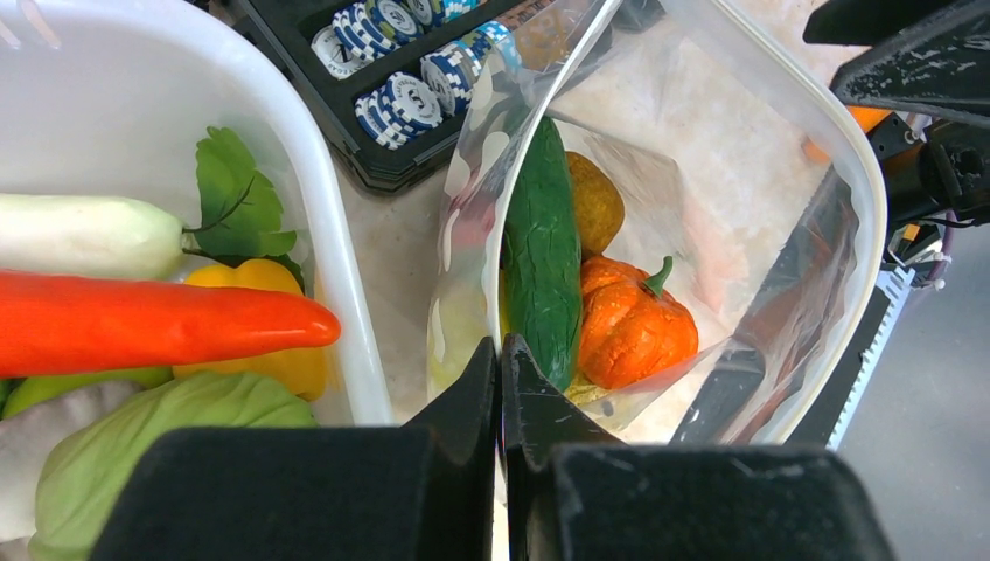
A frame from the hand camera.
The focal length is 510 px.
(1) To stretch a string straight from the camera to one object, which needs the longer string, the orange pumpkin-like fruit near x=638, y=326 or the carrot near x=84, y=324? Return JSON.
Solution: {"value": "the orange pumpkin-like fruit"}
(2) With pixel x increasing to the right, is the image centre's x minus the carrot's x-coordinate positive or negative? Return JSON.
Solution: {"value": "positive"}
(3) A robot computes the horizontal offset from the white radish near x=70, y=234 to the orange pumpkin-like fruit near x=638, y=326 in image pixels, with x increasing rightward. Is that offset positive or negative? Return JSON.
Solution: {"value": "positive"}
(4) Does the carrot fail to be nearer the lens than the orange pumpkin-like fruit near x=638, y=326? Return JSON.
Solution: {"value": "no"}
(5) If the orange pumpkin-like fruit near x=638, y=326 and the white radish got mixed up and traded places, where would the white radish sit relative to the orange pumpkin-like fruit near x=638, y=326 afterward, right or left? Return JSON.
Solution: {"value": "right"}
(6) Pushing the carrot from its left side in the image, would it travel toward the middle or the edge of the photo? Return JSON.
Solution: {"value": "the middle"}
